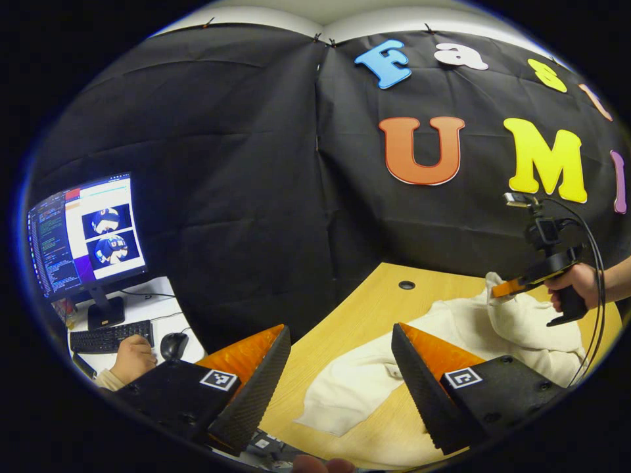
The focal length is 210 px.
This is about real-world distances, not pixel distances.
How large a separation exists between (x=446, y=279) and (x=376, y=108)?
76.6 cm

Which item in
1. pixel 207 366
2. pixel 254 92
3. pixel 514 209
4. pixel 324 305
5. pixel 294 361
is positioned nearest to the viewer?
pixel 207 366

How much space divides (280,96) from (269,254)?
2.272ft

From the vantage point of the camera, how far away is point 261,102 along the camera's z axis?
60.4 centimetres

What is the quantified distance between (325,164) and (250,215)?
1.237 feet

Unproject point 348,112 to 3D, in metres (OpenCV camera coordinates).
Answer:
(0.111, -0.565, 0.696)

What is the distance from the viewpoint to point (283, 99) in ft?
2.110

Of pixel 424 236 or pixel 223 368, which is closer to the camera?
pixel 223 368

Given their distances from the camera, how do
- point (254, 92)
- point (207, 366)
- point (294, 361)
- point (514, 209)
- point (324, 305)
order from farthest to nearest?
point (324, 305)
point (254, 92)
point (514, 209)
point (294, 361)
point (207, 366)

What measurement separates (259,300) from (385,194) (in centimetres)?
67.4

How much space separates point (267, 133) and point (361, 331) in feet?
2.453

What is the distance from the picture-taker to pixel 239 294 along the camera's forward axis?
2.448 ft

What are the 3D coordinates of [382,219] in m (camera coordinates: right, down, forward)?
(0.252, -0.076, 0.760)

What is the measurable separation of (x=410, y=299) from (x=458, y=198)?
420 millimetres

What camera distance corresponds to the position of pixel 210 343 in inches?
28.30

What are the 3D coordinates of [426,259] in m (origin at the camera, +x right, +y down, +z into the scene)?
(0.415, 0.097, 0.710)

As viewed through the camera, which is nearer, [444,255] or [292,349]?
[292,349]

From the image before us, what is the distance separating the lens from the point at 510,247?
0.500m

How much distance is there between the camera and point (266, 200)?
2.374 ft

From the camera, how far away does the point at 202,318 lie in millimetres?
689

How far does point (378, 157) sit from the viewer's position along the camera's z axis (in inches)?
27.60

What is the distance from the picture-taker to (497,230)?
51.7 cm
